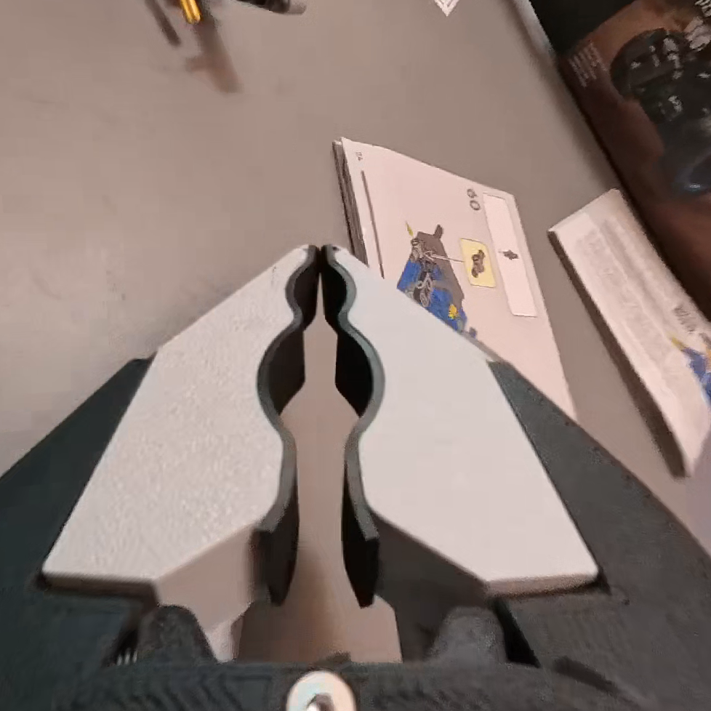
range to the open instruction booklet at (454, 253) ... 22.6 centimetres
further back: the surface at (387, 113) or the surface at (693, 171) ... the surface at (693, 171)
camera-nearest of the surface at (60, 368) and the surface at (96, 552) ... the surface at (96, 552)
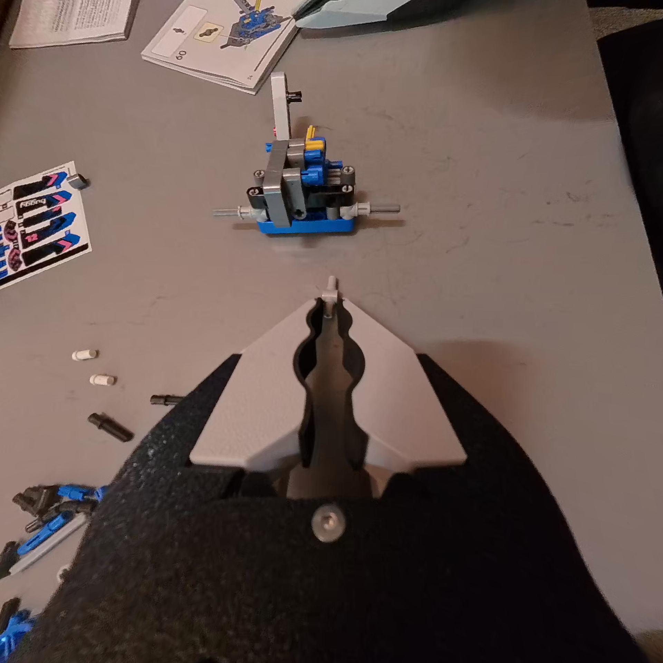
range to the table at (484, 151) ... 17.1 centimetres
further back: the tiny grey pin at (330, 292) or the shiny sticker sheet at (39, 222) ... the shiny sticker sheet
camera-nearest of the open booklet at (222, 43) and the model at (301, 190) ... the model
